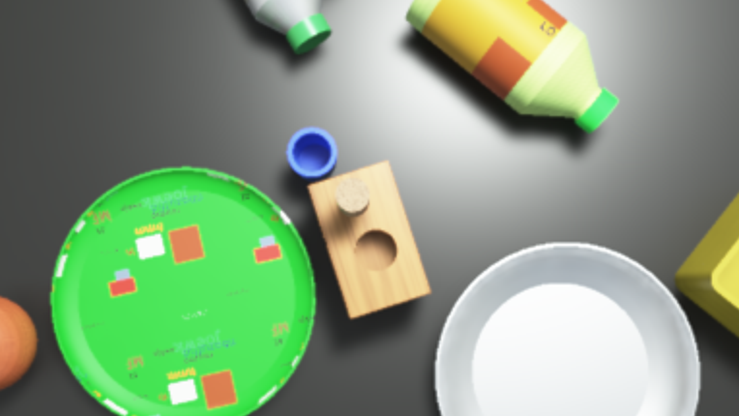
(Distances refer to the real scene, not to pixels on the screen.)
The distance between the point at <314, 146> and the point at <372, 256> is 9.9 cm.
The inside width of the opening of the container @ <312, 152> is 2.7 cm.
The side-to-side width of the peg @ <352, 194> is 2.1 cm.
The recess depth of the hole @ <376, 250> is 2.4 cm.
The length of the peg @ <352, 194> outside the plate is 4.3 cm.
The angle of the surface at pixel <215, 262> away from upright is 90°.
